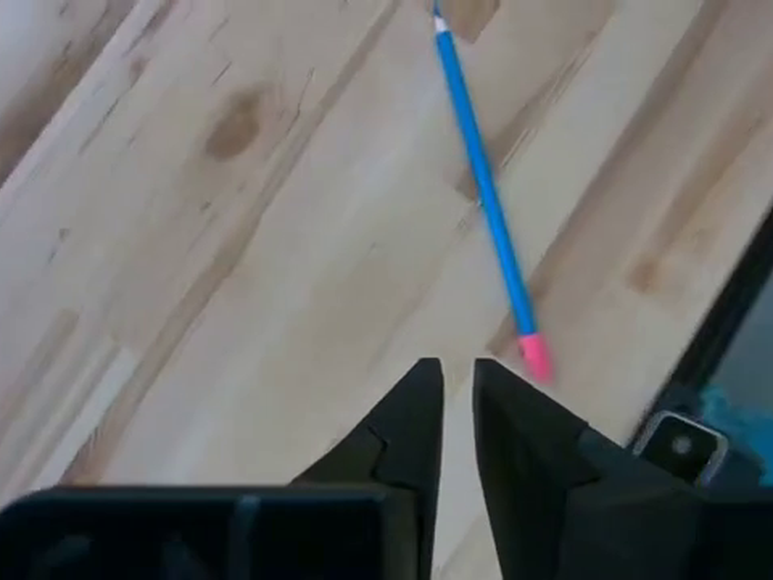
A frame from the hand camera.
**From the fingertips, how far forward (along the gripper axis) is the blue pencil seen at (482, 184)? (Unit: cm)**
About 15.9 cm along the axis.

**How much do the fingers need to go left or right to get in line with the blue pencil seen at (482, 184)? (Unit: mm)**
20 mm right to line up with the blue pencil seen at (482, 184).

